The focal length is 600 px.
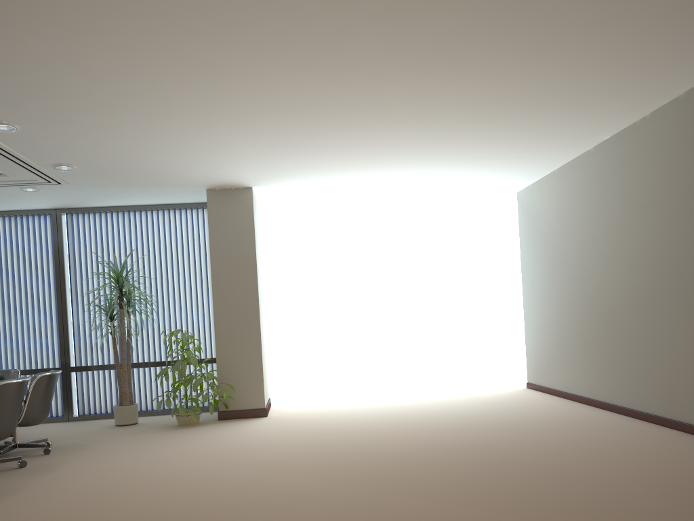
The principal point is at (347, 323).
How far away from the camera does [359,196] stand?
8876 mm

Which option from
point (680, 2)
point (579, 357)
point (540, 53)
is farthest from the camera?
point (579, 357)

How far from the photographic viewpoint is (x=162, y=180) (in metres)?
7.25

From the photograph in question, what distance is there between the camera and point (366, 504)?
392 cm

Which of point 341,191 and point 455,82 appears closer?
point 455,82

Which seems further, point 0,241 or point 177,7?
point 0,241

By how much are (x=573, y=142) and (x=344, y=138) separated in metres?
2.64

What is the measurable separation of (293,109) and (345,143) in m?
1.16

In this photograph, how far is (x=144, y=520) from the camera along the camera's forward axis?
3846mm

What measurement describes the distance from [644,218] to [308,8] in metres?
4.12

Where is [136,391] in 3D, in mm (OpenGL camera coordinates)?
(-3071, -976, -8721)

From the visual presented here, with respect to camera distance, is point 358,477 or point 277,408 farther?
point 277,408

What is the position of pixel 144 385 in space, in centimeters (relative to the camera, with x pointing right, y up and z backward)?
(-297, -90, -876)

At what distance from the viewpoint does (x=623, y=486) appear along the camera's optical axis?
398 centimetres

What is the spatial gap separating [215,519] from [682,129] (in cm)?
508

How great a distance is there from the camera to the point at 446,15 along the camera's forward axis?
12.0ft

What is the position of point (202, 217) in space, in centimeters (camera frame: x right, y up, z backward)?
(-213, 158, -883)

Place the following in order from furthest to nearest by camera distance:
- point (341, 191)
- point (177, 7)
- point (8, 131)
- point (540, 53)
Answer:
point (341, 191), point (8, 131), point (540, 53), point (177, 7)

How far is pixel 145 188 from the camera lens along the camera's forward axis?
25.0 ft

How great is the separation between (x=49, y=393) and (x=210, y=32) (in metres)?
4.26

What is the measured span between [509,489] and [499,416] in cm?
291

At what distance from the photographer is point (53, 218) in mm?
8511

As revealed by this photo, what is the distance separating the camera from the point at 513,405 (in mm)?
7687
